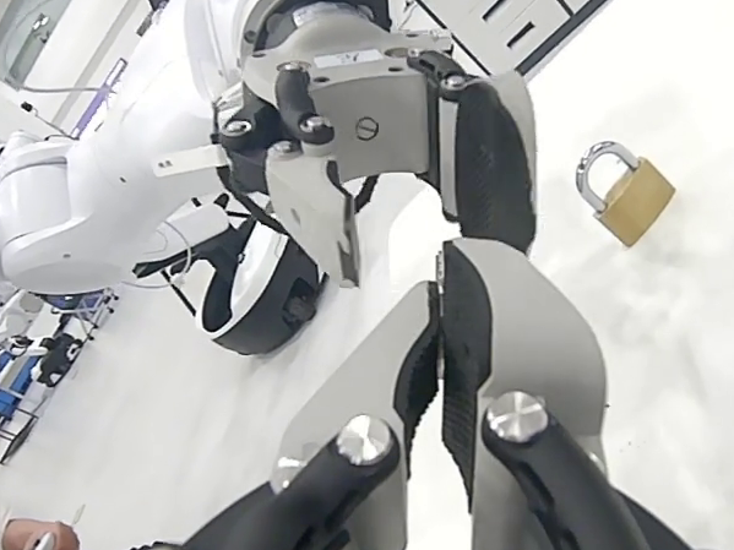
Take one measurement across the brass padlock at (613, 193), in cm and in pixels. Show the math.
Real span ≈ 4.2 cm
Opposite edges: (594, 213), (647, 161)
Apparent span = √((647 - 594)² + (213 - 161)²) = 74 px
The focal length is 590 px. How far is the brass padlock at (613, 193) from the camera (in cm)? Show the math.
Depth = focal length · real span / apparent span = 590 · 4.2 / 74 = 33.5 cm
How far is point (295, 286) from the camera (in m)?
2.771
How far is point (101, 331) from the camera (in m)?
5.549
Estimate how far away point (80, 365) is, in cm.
543.3
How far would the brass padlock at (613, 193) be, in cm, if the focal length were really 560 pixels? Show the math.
Depth = focal length · real span / apparent span = 560 · 4.2 / 74 = 31.8 cm
